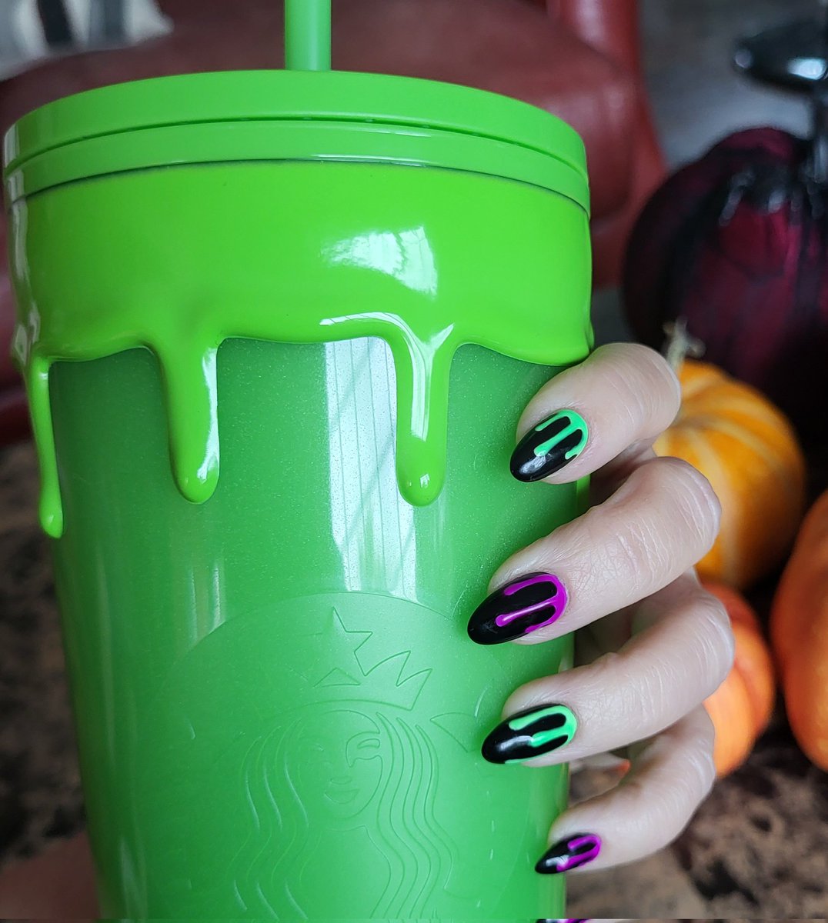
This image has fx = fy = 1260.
please estimate depth for the spot at (135,209)
roughly 7.5 inches

please estimate depth for the cup body near (300,527)
roughly 7.8 inches

please estimate depth for the orange pumpkin near (740,471)
roughly 14.5 inches

please estimate depth for the spot at (482,561)
roughly 8.3 inches

please estimate depth for the spot at (508,313)
roughly 7.8 inches

please estimate depth for the spot at (141,291)
roughly 7.5 inches

